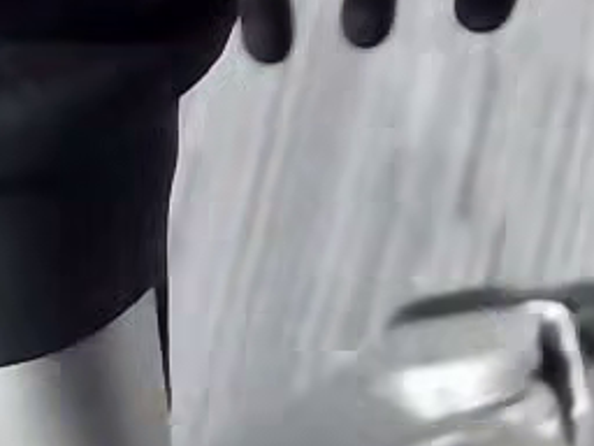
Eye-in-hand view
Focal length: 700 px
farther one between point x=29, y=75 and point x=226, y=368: Point x=226, y=368.
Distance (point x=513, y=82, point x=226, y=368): 34.1 cm.
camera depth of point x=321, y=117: 59.4 cm.
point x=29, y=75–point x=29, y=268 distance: 2.0 cm.
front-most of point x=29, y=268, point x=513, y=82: Point x=29, y=268.
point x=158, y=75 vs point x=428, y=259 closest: Point x=158, y=75.
